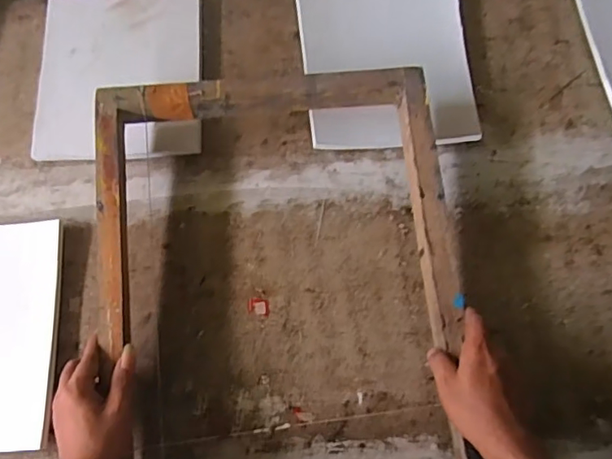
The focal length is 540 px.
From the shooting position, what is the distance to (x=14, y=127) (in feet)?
2.298

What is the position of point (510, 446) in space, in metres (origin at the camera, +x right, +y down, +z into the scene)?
(0.178, 0.193, 0.478)

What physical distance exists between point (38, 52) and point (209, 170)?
0.303 m

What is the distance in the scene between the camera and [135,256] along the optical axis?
0.651 m

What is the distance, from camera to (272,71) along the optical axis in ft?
2.481

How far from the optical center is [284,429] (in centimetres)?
58.6

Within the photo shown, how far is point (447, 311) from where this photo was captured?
59.3cm

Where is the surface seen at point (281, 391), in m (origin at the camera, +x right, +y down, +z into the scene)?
(-0.029, 0.186, 0.604)

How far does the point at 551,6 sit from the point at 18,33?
0.748m

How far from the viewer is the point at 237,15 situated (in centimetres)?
79.3

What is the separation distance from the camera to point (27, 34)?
750 millimetres

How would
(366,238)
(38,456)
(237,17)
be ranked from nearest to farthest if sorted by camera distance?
(38,456)
(366,238)
(237,17)

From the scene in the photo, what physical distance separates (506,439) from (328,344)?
217mm

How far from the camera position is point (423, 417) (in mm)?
598

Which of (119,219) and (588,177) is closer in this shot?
(119,219)

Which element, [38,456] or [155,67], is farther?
[155,67]

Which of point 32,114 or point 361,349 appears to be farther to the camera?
point 32,114

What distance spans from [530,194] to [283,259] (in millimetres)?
323

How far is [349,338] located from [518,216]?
26.2cm

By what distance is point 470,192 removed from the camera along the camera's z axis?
71.3cm

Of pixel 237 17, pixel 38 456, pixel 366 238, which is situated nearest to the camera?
pixel 38 456

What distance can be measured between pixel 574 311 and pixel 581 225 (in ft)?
0.368

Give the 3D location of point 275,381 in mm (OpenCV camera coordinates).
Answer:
(-36, 176, 608)
